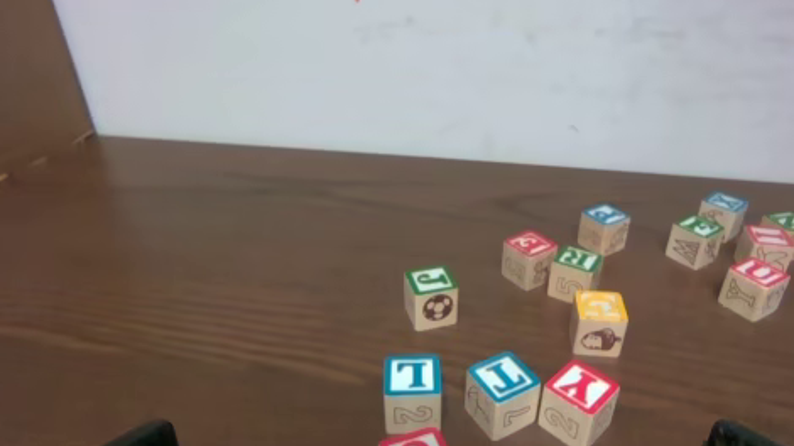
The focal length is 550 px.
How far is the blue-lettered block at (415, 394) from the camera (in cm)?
28.5
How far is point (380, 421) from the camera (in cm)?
30.8
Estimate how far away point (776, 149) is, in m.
0.564
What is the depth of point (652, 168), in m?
0.594
